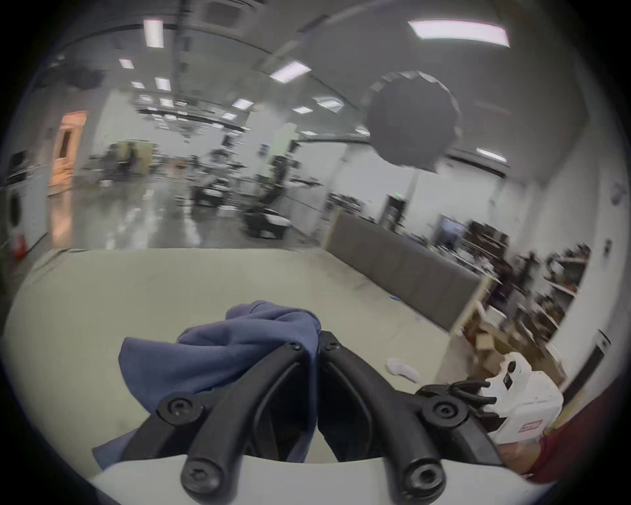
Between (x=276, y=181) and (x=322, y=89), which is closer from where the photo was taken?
(x=276, y=181)

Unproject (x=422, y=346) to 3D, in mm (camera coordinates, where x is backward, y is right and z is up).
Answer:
(-651, 455, -396)

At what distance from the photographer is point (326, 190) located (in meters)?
2.94

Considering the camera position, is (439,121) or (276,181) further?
(276,181)

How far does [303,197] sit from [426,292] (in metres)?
2.94

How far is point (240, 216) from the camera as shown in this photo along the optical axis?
3463 mm

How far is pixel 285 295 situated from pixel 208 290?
314mm

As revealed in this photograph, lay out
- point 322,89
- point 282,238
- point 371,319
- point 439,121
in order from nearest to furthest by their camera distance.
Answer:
point 371,319 < point 439,121 < point 282,238 < point 322,89

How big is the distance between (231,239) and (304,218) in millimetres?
1480

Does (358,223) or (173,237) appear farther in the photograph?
(173,237)

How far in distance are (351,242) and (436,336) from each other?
0.84m

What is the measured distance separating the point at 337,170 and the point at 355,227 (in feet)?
5.98

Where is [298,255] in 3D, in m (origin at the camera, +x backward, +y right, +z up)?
(-1.229, -0.112, -0.017)

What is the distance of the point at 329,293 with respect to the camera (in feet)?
2.91

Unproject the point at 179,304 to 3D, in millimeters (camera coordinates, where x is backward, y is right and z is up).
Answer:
(-493, -448, -170)

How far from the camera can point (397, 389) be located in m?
0.43

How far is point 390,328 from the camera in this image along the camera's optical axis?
2.410ft

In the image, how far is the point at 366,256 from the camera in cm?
123.3

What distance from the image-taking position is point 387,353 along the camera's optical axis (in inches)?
22.88

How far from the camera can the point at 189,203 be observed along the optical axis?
131.28 inches

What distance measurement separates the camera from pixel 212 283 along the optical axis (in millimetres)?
666

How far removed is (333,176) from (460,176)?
488.5 cm

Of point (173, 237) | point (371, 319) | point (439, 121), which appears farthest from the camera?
point (173, 237)
